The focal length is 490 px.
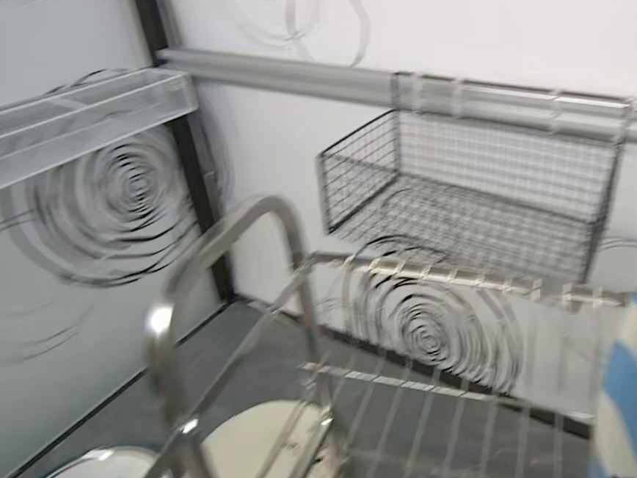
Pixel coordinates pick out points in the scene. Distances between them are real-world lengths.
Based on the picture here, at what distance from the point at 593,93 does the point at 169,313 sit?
42.7cm

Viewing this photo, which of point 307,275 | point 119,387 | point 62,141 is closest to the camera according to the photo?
point 307,275

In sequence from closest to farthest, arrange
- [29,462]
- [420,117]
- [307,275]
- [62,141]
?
[307,275] < [420,117] < [62,141] < [29,462]

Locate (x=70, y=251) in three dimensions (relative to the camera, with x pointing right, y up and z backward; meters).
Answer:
(-0.342, -0.015, -0.814)

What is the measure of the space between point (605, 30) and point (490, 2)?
0.123 meters

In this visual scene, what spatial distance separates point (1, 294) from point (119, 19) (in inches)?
15.18

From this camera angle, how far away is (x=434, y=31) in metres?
0.540

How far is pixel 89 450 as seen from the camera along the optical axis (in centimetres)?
76.3

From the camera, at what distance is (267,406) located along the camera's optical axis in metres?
0.731

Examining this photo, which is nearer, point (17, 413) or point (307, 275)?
point (307, 275)

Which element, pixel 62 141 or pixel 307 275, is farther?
pixel 62 141

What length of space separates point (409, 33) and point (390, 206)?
23.9 centimetres

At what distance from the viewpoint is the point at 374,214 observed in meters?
0.743

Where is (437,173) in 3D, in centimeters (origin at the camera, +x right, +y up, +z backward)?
(15.2, 7.7, -59.7)

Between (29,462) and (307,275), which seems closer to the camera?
(307,275)

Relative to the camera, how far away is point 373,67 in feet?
2.029

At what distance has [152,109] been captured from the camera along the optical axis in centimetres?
75.1

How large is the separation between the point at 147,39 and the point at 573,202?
26.07 inches

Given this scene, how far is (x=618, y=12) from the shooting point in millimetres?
406

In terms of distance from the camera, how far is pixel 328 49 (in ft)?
2.144

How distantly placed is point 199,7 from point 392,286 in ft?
1.597

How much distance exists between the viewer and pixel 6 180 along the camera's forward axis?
2.072 ft

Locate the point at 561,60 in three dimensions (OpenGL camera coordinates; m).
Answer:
(0.249, 0.173, -0.460)
